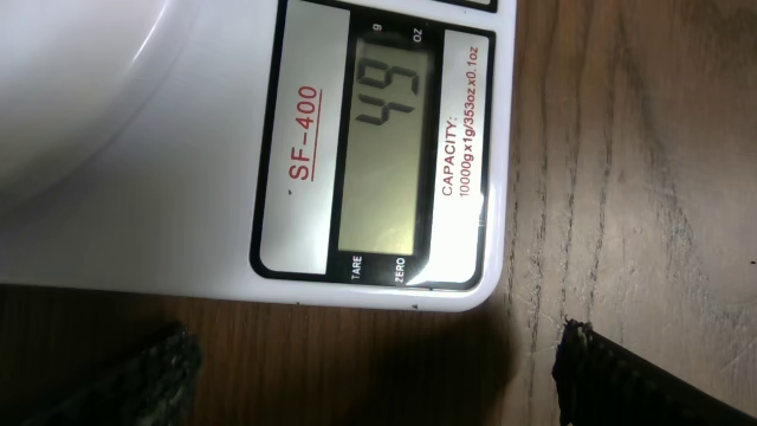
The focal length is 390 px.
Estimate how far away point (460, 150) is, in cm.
9.9
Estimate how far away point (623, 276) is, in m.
0.117
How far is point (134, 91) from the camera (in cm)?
7.8
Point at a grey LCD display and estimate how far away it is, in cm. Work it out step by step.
Position in the image: (390, 96)
Endpoints: (375, 252), (394, 48)
Size in pixels = √((394 - 375)² + (252 - 48)²) = 205 px
Real size ≈ 5.2 cm
Depth = focal length · real size / size in pixels = 390 · 5.2 / 205 = 9.9 cm
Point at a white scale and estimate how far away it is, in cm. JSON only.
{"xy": [261, 163], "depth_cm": 9.0}
